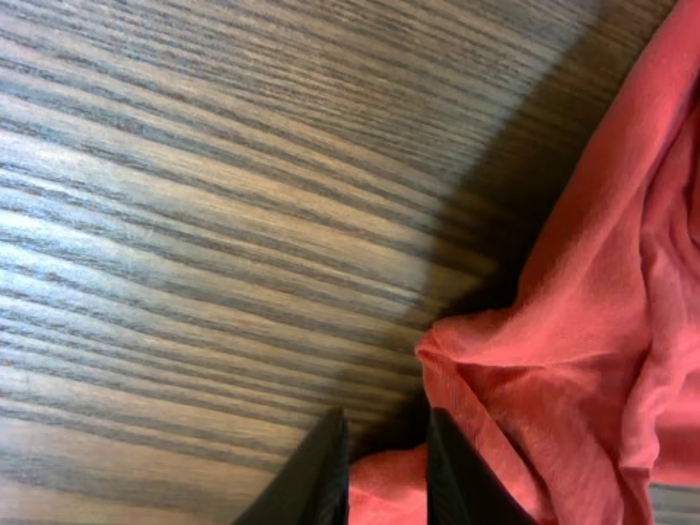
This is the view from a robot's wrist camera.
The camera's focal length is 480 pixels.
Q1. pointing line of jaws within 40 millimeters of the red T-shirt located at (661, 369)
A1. no

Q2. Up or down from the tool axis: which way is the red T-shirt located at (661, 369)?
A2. Shift down.

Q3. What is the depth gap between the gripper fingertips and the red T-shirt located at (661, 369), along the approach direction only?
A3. 1.9 inches ahead.

